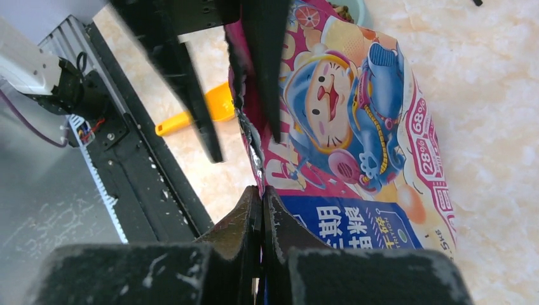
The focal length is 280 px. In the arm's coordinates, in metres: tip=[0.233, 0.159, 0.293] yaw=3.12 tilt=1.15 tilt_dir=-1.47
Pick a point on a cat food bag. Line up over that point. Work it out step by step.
Cat food bag: at (353, 169)
Going straight down, the gripper lands at: (316, 215)
Offset right in the picture ≈ 0.051 m
Offset up in the picture ≈ 0.027 m
Picture right, in the arm's axes = (cos(yaw), sin(yaw)) = (cos(3.12), sin(3.12)) = (-1.000, 0.022)
Picture up, in the arm's axes = (-sin(yaw), cos(yaw)) = (-0.022, -1.000)
Move = offset right × picture right + offset up × picture up = 0.051 × (-1.000, 0.022) + 0.027 × (-0.022, -1.000) = (-0.052, -0.026) m
New position = tip + move = (0.233, 0.159) + (-0.052, -0.026) = (0.181, 0.133) m
Distance to move = √((-0.052)² + (-0.026)²) = 0.058 m
Lined up to begin with (within 0.02 m)? 0.058 ≥ 0.02, so no
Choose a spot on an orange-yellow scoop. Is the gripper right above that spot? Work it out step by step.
Orange-yellow scoop: at (219, 105)
Going straight down, the gripper lands at: (316, 215)
Offset right in the picture ≈ -0.155 m
Offset up in the picture ≈ 0.189 m
Picture right, in the arm's axes = (cos(yaw), sin(yaw)) = (cos(3.12), sin(3.12)) = (-1.000, 0.022)
Picture up, in the arm's axes = (-sin(yaw), cos(yaw)) = (-0.022, -1.000)
Move = offset right × picture right + offset up × picture up = -0.155 × (-1.000, 0.022) + 0.189 × (-0.022, -1.000) = (0.151, -0.192) m
New position = tip + move = (0.233, 0.159) + (0.151, -0.192) = (0.384, -0.033) m
Distance to move = √(0.151² + (-0.192)²) = 0.244 m
Lined up (within 0.02 m)? 0.244 ≥ 0.02, so no
